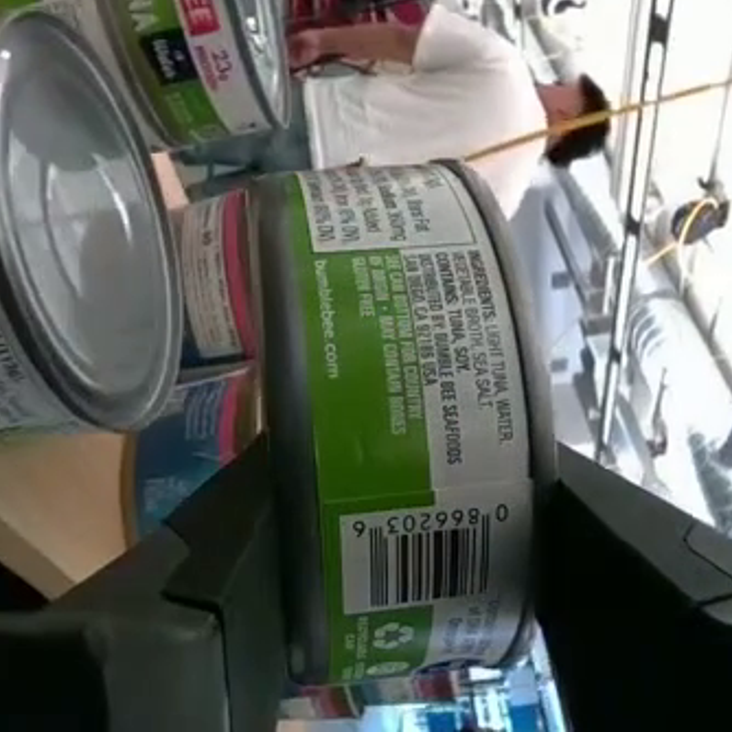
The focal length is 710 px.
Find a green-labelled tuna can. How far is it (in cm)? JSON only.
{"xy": [404, 426], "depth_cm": 8.4}
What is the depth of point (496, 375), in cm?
8.6
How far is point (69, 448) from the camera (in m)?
0.198
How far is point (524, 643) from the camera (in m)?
0.093
